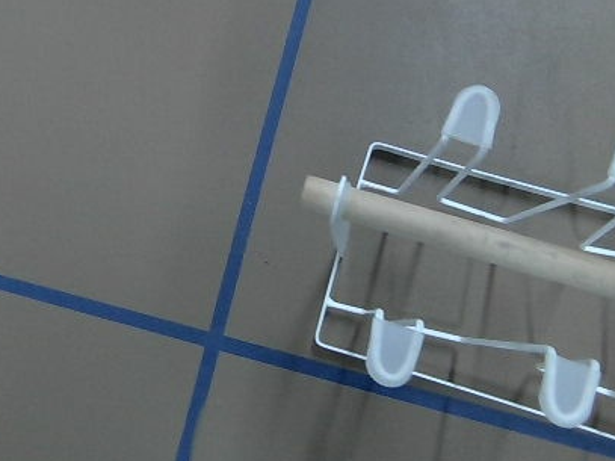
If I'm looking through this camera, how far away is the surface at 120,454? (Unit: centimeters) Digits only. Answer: 44.8
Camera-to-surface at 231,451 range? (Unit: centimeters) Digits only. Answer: 44.2
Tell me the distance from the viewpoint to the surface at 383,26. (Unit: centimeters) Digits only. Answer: 46.2
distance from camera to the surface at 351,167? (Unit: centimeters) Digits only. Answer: 45.3
